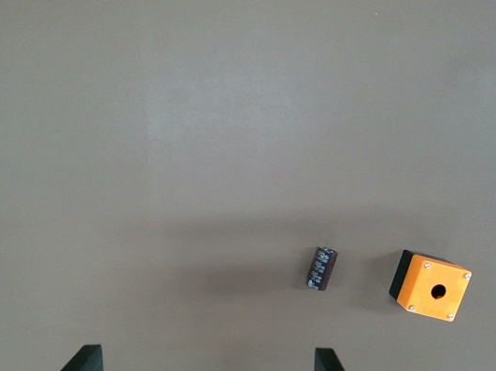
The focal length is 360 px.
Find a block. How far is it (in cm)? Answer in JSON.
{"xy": [430, 284], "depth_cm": 50.6}
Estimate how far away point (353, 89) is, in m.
0.514
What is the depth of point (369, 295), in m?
0.577
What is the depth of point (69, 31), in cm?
50.0
